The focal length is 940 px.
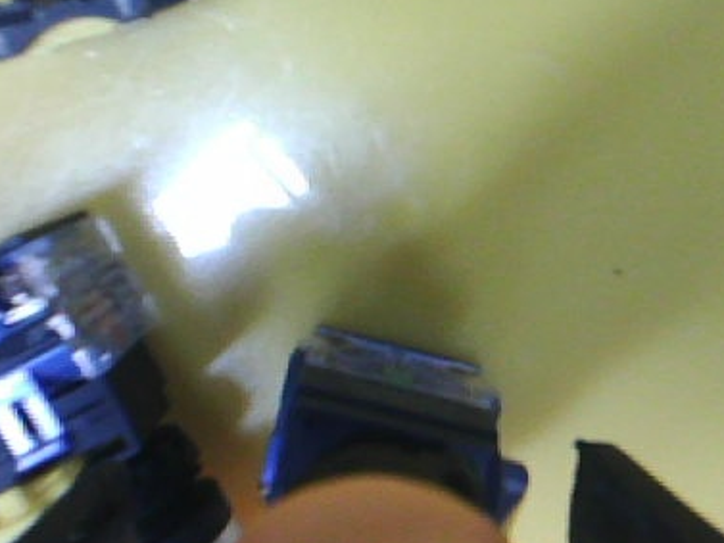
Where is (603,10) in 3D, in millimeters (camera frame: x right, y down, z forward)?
(42, -45, 165)

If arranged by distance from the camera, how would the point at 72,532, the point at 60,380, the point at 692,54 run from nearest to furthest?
the point at 72,532 < the point at 60,380 < the point at 692,54

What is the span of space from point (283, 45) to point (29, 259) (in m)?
0.058

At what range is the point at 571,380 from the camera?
0.179m

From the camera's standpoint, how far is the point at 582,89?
0.550 feet

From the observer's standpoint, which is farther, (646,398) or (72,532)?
(646,398)

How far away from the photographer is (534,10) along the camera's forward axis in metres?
0.165

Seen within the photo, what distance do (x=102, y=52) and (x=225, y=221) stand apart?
37 mm

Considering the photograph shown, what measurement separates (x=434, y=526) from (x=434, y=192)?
3.11 inches

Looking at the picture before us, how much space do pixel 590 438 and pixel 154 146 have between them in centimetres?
9.8

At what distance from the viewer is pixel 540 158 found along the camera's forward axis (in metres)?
0.170

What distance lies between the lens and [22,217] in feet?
0.574

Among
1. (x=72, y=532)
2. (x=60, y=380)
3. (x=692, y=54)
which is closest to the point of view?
(x=72, y=532)

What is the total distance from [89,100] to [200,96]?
0.020 meters

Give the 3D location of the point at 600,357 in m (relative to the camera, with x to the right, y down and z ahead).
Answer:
(0.044, 0.016, 0.178)

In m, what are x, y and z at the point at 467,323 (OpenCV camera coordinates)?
(0.020, 0.010, 0.177)

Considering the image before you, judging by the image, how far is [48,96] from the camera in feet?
0.558

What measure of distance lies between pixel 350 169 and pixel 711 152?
0.064m

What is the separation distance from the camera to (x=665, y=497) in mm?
99

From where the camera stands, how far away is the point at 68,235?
0.155m

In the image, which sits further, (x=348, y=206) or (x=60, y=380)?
(x=348, y=206)

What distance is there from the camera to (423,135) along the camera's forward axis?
0.558 ft
